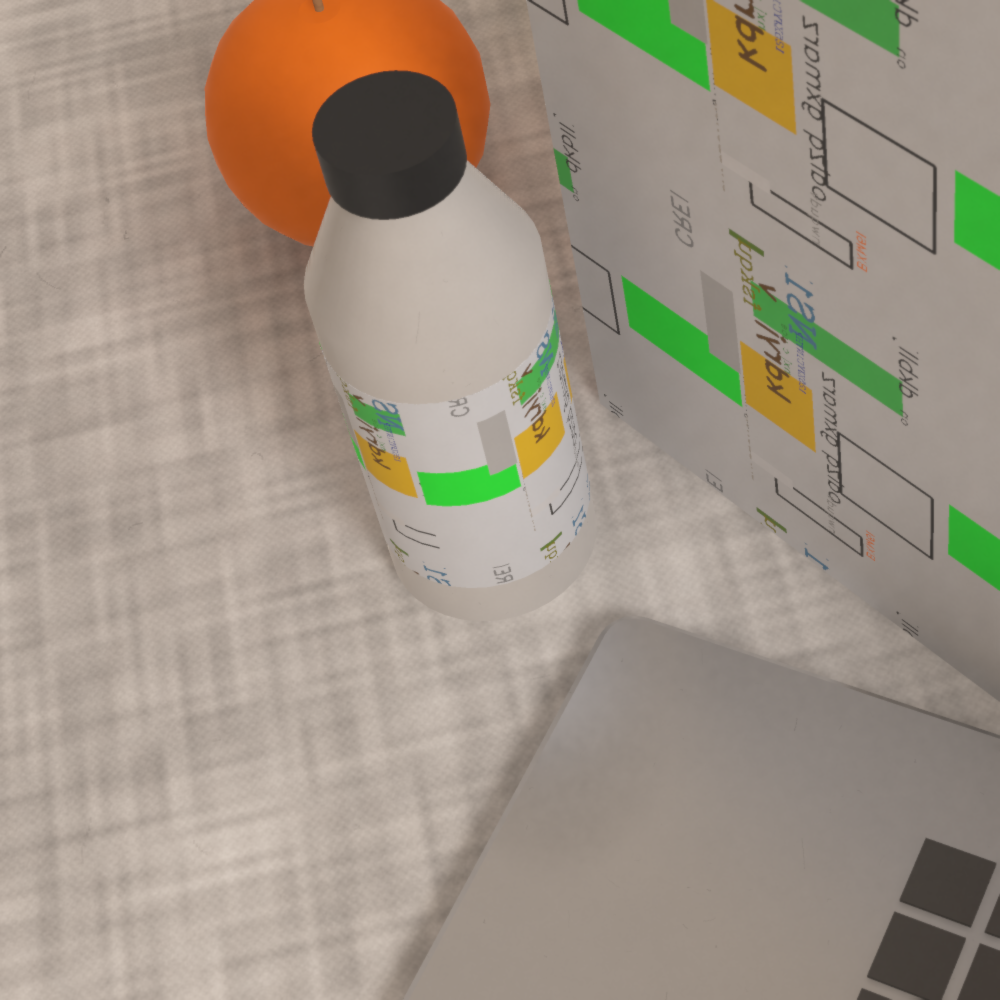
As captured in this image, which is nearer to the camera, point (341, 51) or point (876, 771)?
point (876, 771)

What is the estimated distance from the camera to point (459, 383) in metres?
0.48

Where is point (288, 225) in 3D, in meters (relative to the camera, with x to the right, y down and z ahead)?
(-0.057, -0.075, 0.603)

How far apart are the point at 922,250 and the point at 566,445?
126 mm

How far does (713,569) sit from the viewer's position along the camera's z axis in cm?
55.0

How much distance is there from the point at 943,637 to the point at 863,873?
6.4 centimetres

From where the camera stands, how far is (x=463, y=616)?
55.1 centimetres

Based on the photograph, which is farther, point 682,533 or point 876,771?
point 682,533

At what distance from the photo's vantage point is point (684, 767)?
19.88 inches

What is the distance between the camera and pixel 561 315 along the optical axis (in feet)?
1.99

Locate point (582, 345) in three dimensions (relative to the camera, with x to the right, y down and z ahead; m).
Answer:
(0.022, -0.042, 0.599)

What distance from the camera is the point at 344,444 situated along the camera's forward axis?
1.941 ft

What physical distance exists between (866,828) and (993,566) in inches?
2.55

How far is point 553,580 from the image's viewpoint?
21.52 inches

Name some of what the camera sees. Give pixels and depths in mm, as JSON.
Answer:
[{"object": "bottle", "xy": [446, 356], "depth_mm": 470}]

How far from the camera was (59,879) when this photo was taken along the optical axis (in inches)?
20.71

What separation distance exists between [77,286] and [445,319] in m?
0.21

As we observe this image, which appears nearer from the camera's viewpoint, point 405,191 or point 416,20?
point 405,191
